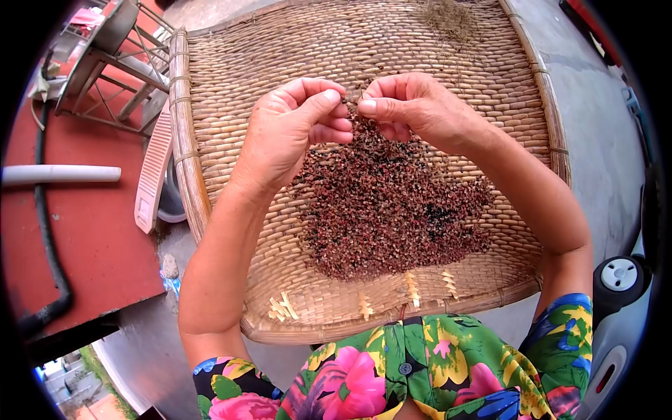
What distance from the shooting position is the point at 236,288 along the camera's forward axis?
8.11 inches

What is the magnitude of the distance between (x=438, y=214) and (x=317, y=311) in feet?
0.858

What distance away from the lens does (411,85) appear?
0.148 metres

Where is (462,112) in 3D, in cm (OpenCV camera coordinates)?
(10.5, -8.6, 13.4)

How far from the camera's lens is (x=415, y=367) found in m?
0.190

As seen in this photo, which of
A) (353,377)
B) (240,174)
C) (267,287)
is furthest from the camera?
(267,287)

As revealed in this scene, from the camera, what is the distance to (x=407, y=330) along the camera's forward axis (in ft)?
0.735

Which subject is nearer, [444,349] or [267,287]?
[444,349]

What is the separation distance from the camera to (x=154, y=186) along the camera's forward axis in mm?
701

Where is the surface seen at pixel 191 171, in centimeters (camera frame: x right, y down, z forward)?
(-18.1, -6.2, 23.5)

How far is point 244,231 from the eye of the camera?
185 millimetres

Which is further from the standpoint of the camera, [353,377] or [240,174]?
[353,377]

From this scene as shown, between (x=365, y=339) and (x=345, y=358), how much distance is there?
40 mm

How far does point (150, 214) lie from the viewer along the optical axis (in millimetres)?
719

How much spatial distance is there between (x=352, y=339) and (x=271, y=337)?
0.376 ft

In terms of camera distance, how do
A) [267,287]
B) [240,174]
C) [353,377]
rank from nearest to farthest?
[240,174] → [353,377] → [267,287]

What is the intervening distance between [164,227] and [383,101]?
117.2 cm

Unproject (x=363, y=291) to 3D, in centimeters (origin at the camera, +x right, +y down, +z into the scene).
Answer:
(5.6, 12.3, 34.6)

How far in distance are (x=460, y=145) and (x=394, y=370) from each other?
0.794 feet

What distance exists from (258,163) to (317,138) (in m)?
0.072

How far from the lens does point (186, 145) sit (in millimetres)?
229

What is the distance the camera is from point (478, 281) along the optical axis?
29.9cm
